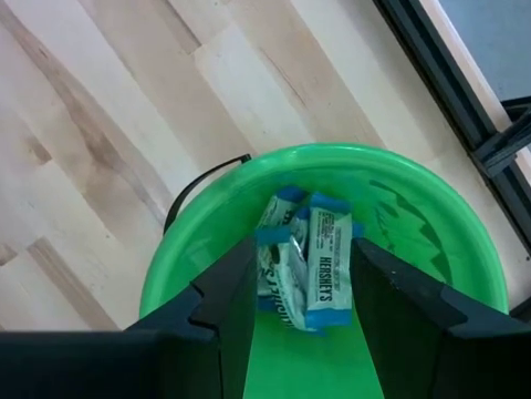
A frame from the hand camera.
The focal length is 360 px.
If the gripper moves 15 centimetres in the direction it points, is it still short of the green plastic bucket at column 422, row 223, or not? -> No
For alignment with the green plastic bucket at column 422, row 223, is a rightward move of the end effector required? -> Yes
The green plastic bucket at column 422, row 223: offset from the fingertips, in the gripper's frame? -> Right 6.6 centimetres, down 2.5 centimetres, forward 8.0 centimetres
